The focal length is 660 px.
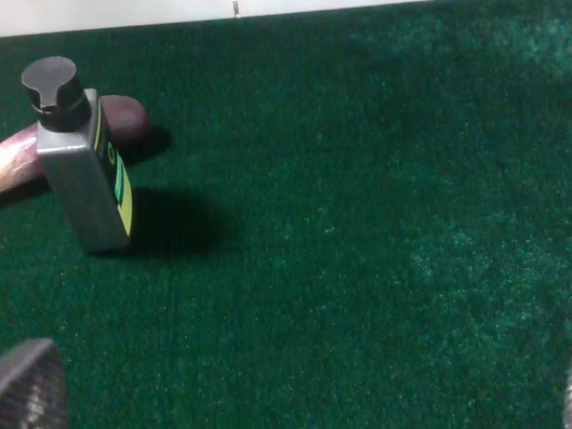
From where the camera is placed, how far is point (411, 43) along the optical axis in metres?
0.612

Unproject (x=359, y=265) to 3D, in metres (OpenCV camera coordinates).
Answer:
(0.049, 0.034, 0.441)

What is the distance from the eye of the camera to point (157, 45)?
2.031ft

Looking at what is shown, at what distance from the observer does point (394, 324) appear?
41.1 centimetres

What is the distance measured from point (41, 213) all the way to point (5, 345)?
0.356 feet

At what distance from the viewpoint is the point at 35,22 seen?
63.2 cm

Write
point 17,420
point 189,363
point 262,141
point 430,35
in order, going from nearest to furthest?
point 17,420 < point 189,363 < point 262,141 < point 430,35

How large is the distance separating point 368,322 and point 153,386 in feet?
0.443

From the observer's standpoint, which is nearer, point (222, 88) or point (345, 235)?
point (345, 235)

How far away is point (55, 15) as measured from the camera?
62.9 cm

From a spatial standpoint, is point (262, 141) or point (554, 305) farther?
point (262, 141)

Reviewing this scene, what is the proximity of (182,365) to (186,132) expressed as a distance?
0.692ft

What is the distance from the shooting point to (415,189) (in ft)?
1.599

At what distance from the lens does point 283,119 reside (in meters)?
0.543

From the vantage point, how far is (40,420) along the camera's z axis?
97 mm

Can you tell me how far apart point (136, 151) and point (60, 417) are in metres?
0.430

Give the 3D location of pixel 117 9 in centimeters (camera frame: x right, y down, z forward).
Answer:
(-16.0, -19.5, 63.2)

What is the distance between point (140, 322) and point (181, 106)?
0.212 metres

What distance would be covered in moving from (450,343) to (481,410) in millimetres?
44

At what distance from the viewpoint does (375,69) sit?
58.8cm

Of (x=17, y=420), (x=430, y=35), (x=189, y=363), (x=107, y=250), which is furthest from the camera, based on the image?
(x=430, y=35)

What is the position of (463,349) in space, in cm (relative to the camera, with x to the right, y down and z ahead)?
(10.7, 8.2, 39.9)

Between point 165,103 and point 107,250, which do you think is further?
point 165,103
